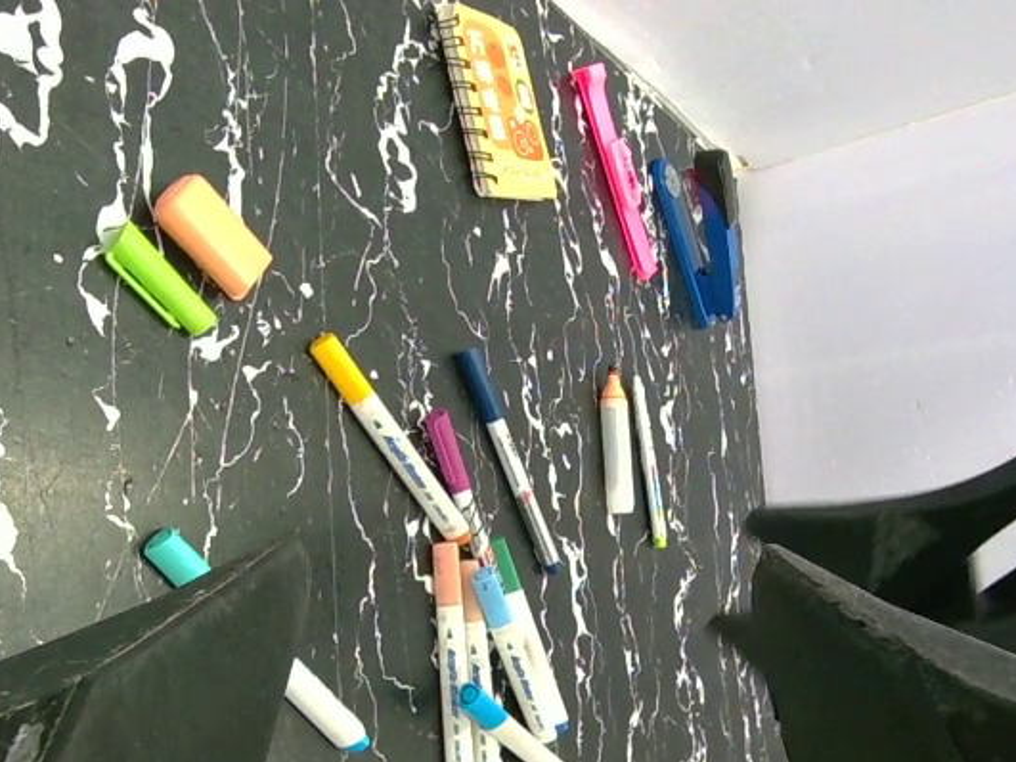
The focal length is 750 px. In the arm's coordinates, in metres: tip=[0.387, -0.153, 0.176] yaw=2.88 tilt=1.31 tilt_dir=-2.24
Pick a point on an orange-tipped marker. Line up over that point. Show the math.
Orange-tipped marker: at (617, 435)
Where the gripper would land: (102, 582)
Gap right in the image ≈ 0.320 m
Gap up in the image ≈ 0.117 m
Image right, in the arm's axes = (cos(yaw), sin(yaw)) = (cos(2.88), sin(2.88)) = (-0.966, 0.259)
Image up, in the arm's axes = (-sin(yaw), cos(yaw)) = (-0.259, -0.966)
Move = gap right × image right + gap up × image up = 0.320 × (-0.966, 0.259) + 0.117 × (-0.259, -0.966) = (-0.339, -0.030) m
Target = tip + move = (0.387, -0.153) + (-0.339, -0.030) = (0.048, -0.183) m
Length of the move = √((-0.339)² + (-0.030)²) = 0.340 m
Lined up before moving (within 0.02 m)? 0.340 ≥ 0.02, so no
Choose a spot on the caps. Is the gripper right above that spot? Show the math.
Caps: at (485, 707)
Where the gripper would land: (102, 582)
Gap right in the image ≈ 0.165 m
Gap up in the image ≈ -0.048 m
Image right, in the arm's axes = (cos(yaw), sin(yaw)) = (cos(2.88), sin(2.88)) = (-0.966, 0.259)
Image up, in the arm's axes = (-sin(yaw), cos(yaw)) = (-0.259, -0.966)
Move = gap right × image right + gap up × image up = 0.165 × (-0.966, 0.259) + (-0.048) × (-0.259, -0.966) = (-0.147, 0.089) m
Target = tip + move = (0.387, -0.153) + (-0.147, 0.089) = (0.240, -0.064) m
Length of the move = √((-0.147)² + 0.089²) = 0.172 m
Lined up (within 0.02 m)? 0.172 ≥ 0.02, so no
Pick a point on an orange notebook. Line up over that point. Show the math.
Orange notebook: at (500, 100)
Where the gripper would land: (102, 582)
Gap right in the image ≈ 0.180 m
Gap up in the image ≈ 0.287 m
Image right, in the arm's axes = (cos(yaw), sin(yaw)) = (cos(2.88), sin(2.88)) = (-0.966, 0.259)
Image up, in the arm's axes = (-sin(yaw), cos(yaw)) = (-0.259, -0.966)
Move = gap right × image right + gap up × image up = 0.180 × (-0.966, 0.259) + 0.287 × (-0.259, -0.966) = (-0.248, -0.231) m
Target = tip + move = (0.387, -0.153) + (-0.248, -0.231) = (0.139, -0.384) m
Length of the move = √((-0.248)² + (-0.231)²) = 0.339 m
Lined up before moving (within 0.02 m)? 0.339 ≥ 0.02, so no
